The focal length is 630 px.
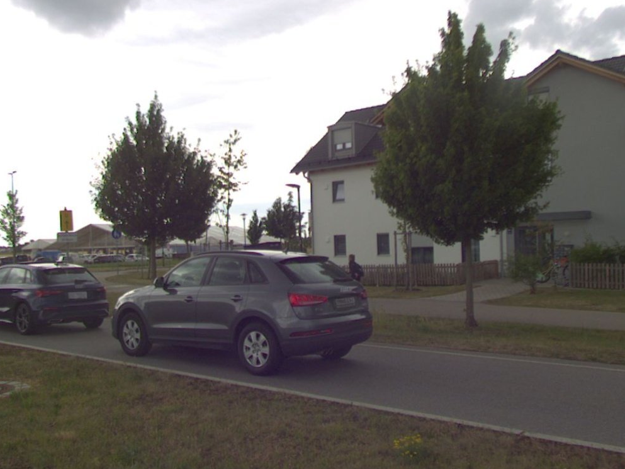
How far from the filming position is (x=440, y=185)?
43.4 feet

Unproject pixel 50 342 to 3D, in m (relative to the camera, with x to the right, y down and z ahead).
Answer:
(-4.79, 1.91, 11.03)

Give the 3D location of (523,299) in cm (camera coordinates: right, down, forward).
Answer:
(668, 204, 2057)

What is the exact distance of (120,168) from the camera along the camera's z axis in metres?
20.7

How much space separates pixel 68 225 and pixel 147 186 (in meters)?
2.92

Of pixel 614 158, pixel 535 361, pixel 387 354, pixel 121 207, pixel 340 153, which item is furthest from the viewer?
pixel 340 153

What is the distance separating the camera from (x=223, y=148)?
29.7 meters

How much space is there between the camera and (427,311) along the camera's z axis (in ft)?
59.5

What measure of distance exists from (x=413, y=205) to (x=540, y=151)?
3.19 metres

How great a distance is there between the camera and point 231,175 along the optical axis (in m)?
29.9

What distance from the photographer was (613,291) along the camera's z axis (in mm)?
22121

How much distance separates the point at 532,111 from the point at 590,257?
430 inches

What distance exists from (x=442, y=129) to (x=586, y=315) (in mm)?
6706

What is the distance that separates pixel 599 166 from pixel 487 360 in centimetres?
2039

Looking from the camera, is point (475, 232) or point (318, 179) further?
point (318, 179)

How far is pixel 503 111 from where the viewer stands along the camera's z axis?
45.4 feet

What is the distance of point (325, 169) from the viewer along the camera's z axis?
34015 mm

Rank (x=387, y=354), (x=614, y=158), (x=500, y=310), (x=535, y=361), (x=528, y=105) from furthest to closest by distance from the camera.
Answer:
(x=614, y=158) > (x=500, y=310) > (x=528, y=105) > (x=387, y=354) > (x=535, y=361)

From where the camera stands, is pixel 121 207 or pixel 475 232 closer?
pixel 475 232

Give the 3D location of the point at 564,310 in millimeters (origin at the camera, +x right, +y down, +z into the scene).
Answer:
(6807, 2030, 17710)

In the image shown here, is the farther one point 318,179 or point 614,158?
point 318,179

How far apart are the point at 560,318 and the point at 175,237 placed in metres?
12.8

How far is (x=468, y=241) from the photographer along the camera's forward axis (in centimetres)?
1484
